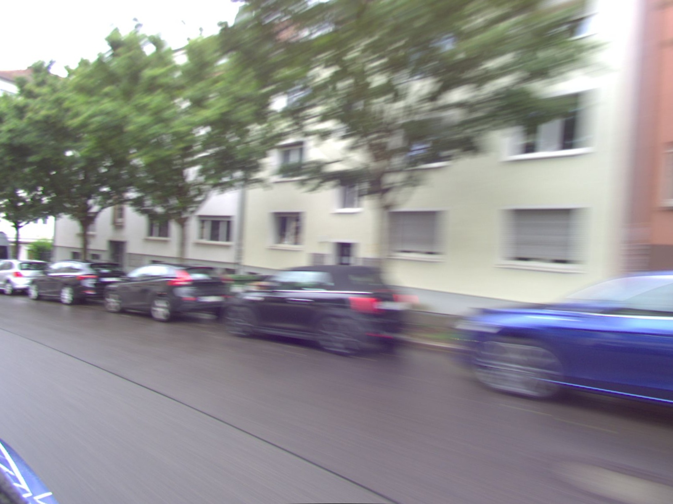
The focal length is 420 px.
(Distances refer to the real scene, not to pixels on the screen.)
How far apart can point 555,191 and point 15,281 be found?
19571mm

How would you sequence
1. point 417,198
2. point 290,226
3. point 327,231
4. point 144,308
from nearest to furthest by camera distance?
point 144,308 → point 417,198 → point 327,231 → point 290,226

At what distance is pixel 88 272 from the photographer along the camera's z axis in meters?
13.6

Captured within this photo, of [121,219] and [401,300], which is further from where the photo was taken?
[121,219]

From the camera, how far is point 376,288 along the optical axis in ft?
22.4

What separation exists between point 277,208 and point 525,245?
1015 centimetres

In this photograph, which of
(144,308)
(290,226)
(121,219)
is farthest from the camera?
(121,219)

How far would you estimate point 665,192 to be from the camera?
29.6 feet

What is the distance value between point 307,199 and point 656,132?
11.0 meters

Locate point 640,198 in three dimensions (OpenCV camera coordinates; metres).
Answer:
(6.74, -1.15, 9.22)

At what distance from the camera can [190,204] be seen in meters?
14.6

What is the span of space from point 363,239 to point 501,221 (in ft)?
15.6

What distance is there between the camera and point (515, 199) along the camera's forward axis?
11069 millimetres

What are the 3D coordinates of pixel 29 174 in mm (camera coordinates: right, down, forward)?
(-14751, -3608, 20370)

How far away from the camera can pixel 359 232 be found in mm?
14645

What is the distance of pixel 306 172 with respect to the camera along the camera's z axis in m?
11.5

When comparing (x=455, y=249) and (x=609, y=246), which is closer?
(x=609, y=246)

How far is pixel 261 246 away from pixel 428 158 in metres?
10.9

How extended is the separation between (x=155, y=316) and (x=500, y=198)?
9.35 meters

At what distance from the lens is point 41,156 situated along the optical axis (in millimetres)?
15890

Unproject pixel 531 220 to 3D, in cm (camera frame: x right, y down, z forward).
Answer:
(514, -81, 1099)

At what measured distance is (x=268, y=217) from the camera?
18131mm
